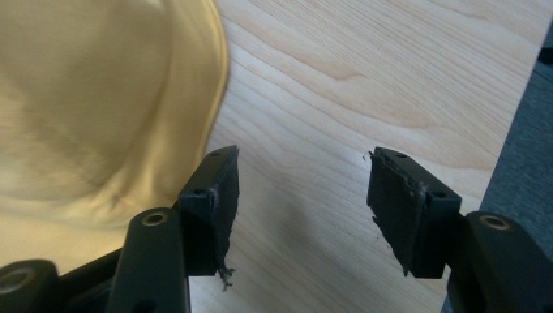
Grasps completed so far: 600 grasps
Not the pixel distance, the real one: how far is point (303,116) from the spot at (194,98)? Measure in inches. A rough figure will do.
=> about 2 inches
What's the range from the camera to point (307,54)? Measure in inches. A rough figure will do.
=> about 7 inches
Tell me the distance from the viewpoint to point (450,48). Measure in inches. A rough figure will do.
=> about 7 inches
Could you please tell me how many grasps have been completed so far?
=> So far, 600 grasps have been completed.
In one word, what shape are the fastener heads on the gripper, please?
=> Round
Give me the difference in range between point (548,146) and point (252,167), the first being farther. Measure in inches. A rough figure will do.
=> about 30 inches
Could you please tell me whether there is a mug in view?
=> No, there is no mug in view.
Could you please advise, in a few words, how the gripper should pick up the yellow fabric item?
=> Gently pinch its edge.
